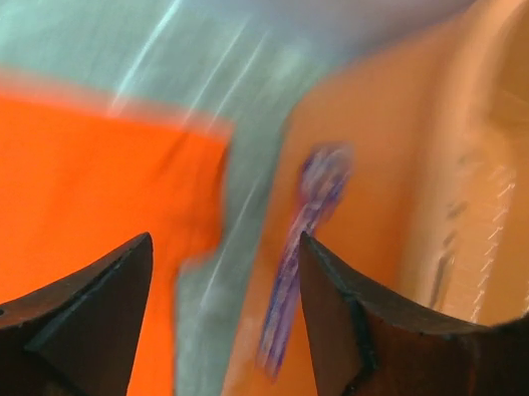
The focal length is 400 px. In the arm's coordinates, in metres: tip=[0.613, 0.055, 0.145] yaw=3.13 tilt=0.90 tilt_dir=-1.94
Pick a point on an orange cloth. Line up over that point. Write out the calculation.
Orange cloth: pixel (27, 188)
Spot straight below the gripper: (157, 213)
Gap right in the picture ≈ -0.076 m
Gap up in the picture ≈ 0.017 m
Picture right, in the arm's axes = (cos(yaw), sin(yaw)) = (cos(3.13), sin(3.13)) = (-1.000, 0.012)
Picture up, in the arm's axes = (-sin(yaw), cos(yaw)) = (-0.012, -1.000)
Move = gap right · picture right + gap up · picture up = -0.076 · (-1.000, 0.012) + 0.017 · (-0.012, -1.000) = (0.076, -0.018) m
Goal = tip + move = (0.613, 0.055) + (0.076, -0.018) = (0.689, 0.037) m
Distance to move = √(0.076² + (-0.018)²) = 0.078 m
Lined up to begin with (within 0.02 m)? 0.078 ≥ 0.02, so no
